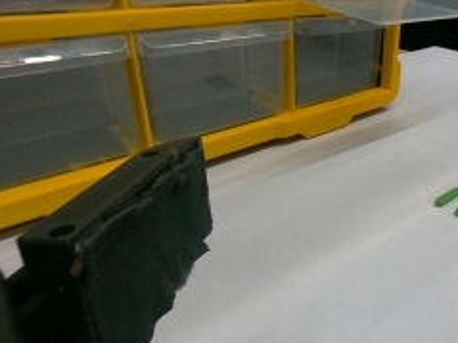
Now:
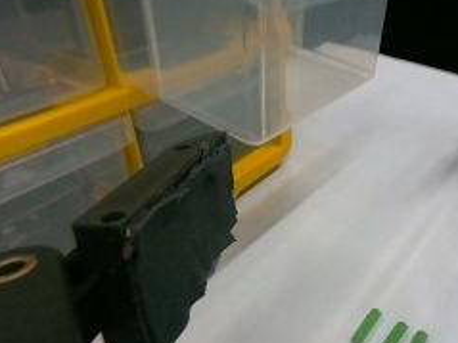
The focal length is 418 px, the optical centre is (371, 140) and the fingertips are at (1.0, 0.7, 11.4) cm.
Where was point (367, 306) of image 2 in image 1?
[449, 188]
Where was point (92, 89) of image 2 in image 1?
out of view
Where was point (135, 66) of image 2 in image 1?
out of view
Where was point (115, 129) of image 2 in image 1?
[284, 26]
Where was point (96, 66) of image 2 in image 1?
out of view
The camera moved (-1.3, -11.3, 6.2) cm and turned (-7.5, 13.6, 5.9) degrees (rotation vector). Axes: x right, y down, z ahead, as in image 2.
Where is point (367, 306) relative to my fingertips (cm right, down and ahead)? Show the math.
Match in image 1: (449, 188)
Lens distortion: small
With the camera's turn undone = (449, 188) rotated by (7.5, -13.6, -5.9) degrees = (350, 130)
Parallax in y = 130 - 306 = -176 px
Pixels from centre = 130 - 140 = -10 px
Depth = (focal length * move down - pixels from centre * move ahead) / parallax = (418 * (-11.3) - (-10) * 6.2) / (-176) = (-4723.4 - (-62)) / (-176) = -4661.4 / (-176) = 26.5 cm
Right of the camera = (x - centre x) * depth / focal length = (367 - 371) * 26.5 / 418 = -0.3 cm
Down from the camera = (y - centre y) * depth / focal length = (306 - 140) * 26.5 / 418 = 10.5 cm
From the fingertips = (right, down, depth) - fingertips = (-0.3, 10.5, 26.5) - (1.0, 0.7, 11.4) = (-1.3, 9.8, 15.1) cm
Between the fingers? no
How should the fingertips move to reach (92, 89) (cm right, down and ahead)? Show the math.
Match in image 1: out of view, so can't triangulate
Estimated depth: about 21.9 cm
Right of the camera: about -14.8 cm
Down from the camera: about -2.7 cm
From the fingertips = (right, down, depth) - fingertips = (-14.8, -2.7, 21.9) - (1.0, 0.7, 11.4) = (-15.8, -3.4, 10.5) cm
Between the fingers? no
